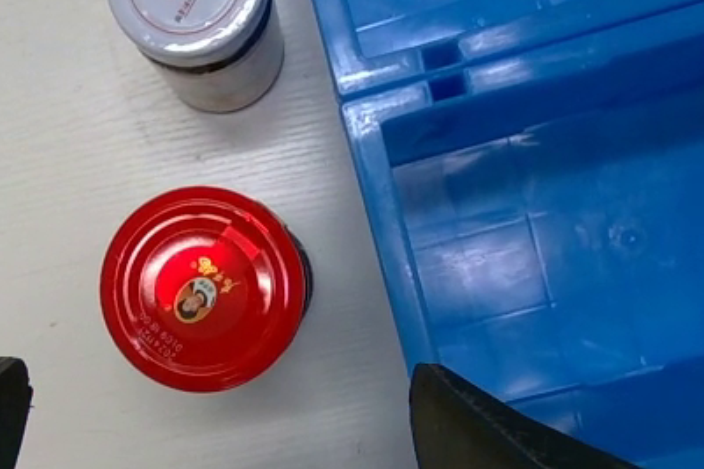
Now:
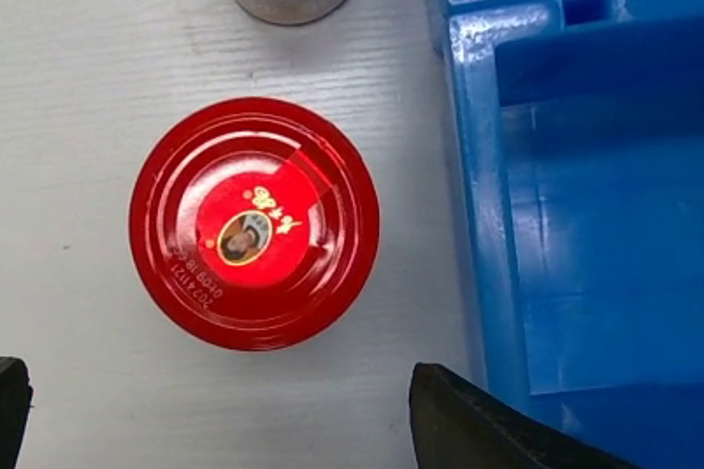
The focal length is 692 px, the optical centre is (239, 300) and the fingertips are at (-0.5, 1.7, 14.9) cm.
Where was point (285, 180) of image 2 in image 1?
[222, 249]
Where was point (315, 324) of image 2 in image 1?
[262, 362]
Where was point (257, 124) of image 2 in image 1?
[195, 208]
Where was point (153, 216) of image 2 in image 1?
[119, 290]
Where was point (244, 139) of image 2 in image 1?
[187, 221]
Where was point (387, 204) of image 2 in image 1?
[328, 255]
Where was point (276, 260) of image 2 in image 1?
[223, 315]
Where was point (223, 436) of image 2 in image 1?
out of view
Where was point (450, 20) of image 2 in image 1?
[343, 106]
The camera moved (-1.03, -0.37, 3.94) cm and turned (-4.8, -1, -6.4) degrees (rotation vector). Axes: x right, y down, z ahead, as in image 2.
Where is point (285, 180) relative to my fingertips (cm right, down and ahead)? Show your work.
Match in image 1: (222, 249)
Lens distortion: small
Corrected for the turn = (222, 249) rotated by (4.8, 1, 6.4) degrees = (243, 189)
Parallax in x = 243 - 285 = -42 px
Pixels from centre = 243 - 239 = 4 px
Depth = (focal length * move right - pixels from centre * move ahead) / parallax = (692 * (-1.03) - 4 * 3.94) / (-42) = (-712.76 - 15.76) / (-42) = -728.52 / (-42) = 17.3 cm
Right of the camera = (x - centre x) * depth / focal length = (285 - 239) * 17.3 / 692 = 1.2 cm
Down from the camera = (y - centre y) * depth / focal length = (180 - 300) * 17.3 / 692 = -3.0 cm
Offset = (right, down, depth) - fingertips = (1.2, -3.0, 17.3) - (-0.5, 1.7, 14.9) = (1.7, -4.7, 2.4) cm
Between the fingers? no
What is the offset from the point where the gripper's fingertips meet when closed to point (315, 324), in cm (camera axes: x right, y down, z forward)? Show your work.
Match in image 1: (262, 362)
Lens distortion: small
Corrected for the turn = (262, 362) rotated by (4.8, 1, 6.4) degrees = (270, 307)
Parallax in x = 270 - 315 = -45 px
Pixels from centre = 270 - 239 = 31 px
Depth = (focal length * move right - pixels from centre * move ahead) / parallax = (692 * (-1.03) - 31 * 3.94) / (-45) = (-712.76 - 122.14) / (-45) = -834.9 / (-45) = 18.6 cm
Right of the camera = (x - centre x) * depth / focal length = (315 - 239) * 18.6 / 692 = 2.0 cm
Down from the camera = (y - centre y) * depth / focal length = (324 - 300) * 18.6 / 692 = 0.6 cm
Offset = (right, down, depth) - fingertips = (2.0, 0.6, 18.6) - (-0.5, 1.7, 14.9) = (2.5, -1.1, 3.7) cm
Between the fingers? no
